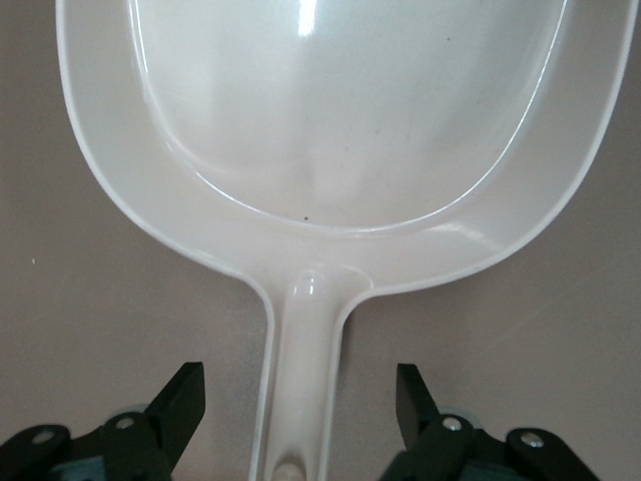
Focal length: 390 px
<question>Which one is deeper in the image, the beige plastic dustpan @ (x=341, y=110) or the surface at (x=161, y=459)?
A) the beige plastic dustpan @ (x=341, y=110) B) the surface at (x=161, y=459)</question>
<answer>A</answer>
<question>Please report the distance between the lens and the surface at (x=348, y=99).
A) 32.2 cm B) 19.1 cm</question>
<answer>B</answer>
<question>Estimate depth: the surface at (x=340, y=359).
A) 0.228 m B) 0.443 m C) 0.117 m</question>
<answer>A</answer>
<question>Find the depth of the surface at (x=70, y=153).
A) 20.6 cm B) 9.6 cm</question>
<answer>A</answer>
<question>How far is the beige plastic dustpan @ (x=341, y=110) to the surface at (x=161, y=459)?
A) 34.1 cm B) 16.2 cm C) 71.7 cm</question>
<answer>B</answer>
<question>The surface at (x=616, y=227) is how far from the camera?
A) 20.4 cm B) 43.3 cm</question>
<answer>A</answer>
